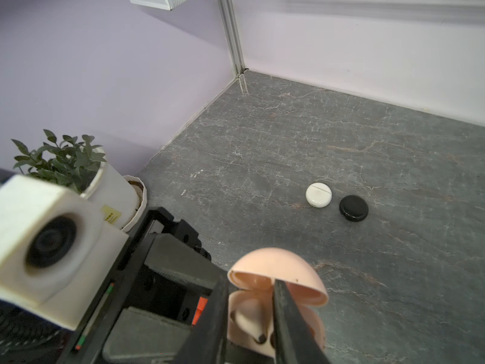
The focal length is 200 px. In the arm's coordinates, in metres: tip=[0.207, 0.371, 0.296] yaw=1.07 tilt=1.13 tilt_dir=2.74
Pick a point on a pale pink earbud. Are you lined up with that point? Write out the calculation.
Pale pink earbud: pixel (248, 321)
Going straight down, the gripper lands at: (249, 292)
Offset right in the image: about 0.000 m
Offset up in the image: about -0.011 m
Image right, in the arm's axes = (cos(yaw), sin(yaw)) = (cos(1.07), sin(1.07)) = (0.480, 0.877)
Image up, in the arm's axes = (-sin(yaw), cos(yaw)) = (-0.877, 0.480)
Move = offset right * image right + offset up * image up = 0.000 * (0.480, 0.877) + (-0.011) * (-0.877, 0.480) = (0.010, -0.005) m
Target = tip + move = (0.207, 0.371) + (0.010, -0.005) = (0.217, 0.366) m
Length of the move = sqrt(0.010^2 + (-0.005)^2) = 0.011 m
Lined up (within 0.02 m)? 0.011 < 0.02, so yes
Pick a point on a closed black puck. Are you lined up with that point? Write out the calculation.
Closed black puck: pixel (353, 208)
Going straight down, the gripper lands at: (249, 292)
Offset right in the image: about 0.144 m
Offset up in the image: about 0.166 m
Image right, in the arm's axes = (cos(yaw), sin(yaw)) = (cos(1.07), sin(1.07)) = (0.480, 0.877)
Image up, in the arm's axes = (-sin(yaw), cos(yaw)) = (-0.877, 0.480)
Move = offset right * image right + offset up * image up = 0.144 * (0.480, 0.877) + 0.166 * (-0.877, 0.480) = (-0.076, 0.206) m
Target = tip + move = (0.207, 0.371) + (-0.076, 0.206) = (0.131, 0.577) m
Length of the move = sqrt((-0.076)^2 + 0.206^2) = 0.220 m
Lined up (within 0.02 m)? 0.220 >= 0.02, so no
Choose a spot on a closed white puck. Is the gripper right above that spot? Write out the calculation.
Closed white puck: pixel (318, 195)
Going straight down, the gripper lands at: (249, 292)
Offset right in the image: about 0.087 m
Offset up in the image: about 0.199 m
Image right, in the arm's axes = (cos(yaw), sin(yaw)) = (cos(1.07), sin(1.07)) = (0.480, 0.877)
Image up, in the arm's axes = (-sin(yaw), cos(yaw)) = (-0.877, 0.480)
Move = offset right * image right + offset up * image up = 0.087 * (0.480, 0.877) + 0.199 * (-0.877, 0.480) = (-0.133, 0.172) m
Target = tip + move = (0.207, 0.371) + (-0.133, 0.172) = (0.074, 0.543) m
Length of the move = sqrt((-0.133)^2 + 0.172^2) = 0.217 m
Lined up (within 0.02 m)? 0.217 >= 0.02, so no
